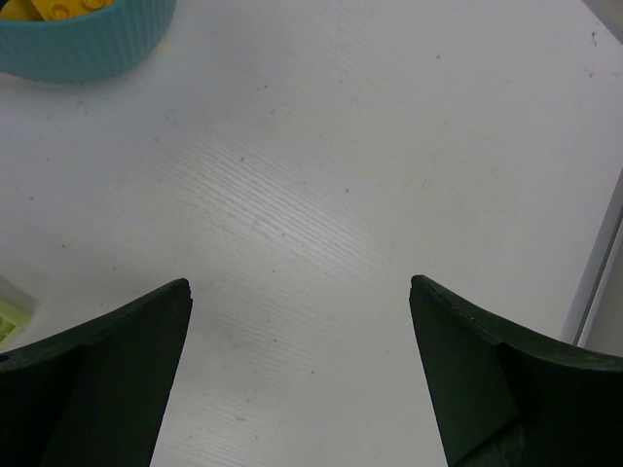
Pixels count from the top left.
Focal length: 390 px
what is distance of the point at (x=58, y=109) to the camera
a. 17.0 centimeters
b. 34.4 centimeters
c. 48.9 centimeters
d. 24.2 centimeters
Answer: d. 24.2 centimeters
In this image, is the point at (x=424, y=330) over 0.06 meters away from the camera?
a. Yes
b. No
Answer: a. Yes
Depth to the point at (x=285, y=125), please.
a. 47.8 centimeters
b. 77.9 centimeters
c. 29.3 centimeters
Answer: c. 29.3 centimeters
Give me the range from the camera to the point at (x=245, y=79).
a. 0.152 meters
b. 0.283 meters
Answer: b. 0.283 meters
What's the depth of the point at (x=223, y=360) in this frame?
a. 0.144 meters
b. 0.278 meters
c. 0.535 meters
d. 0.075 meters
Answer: b. 0.278 meters
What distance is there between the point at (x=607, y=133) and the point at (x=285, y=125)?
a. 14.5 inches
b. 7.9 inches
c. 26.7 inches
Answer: a. 14.5 inches
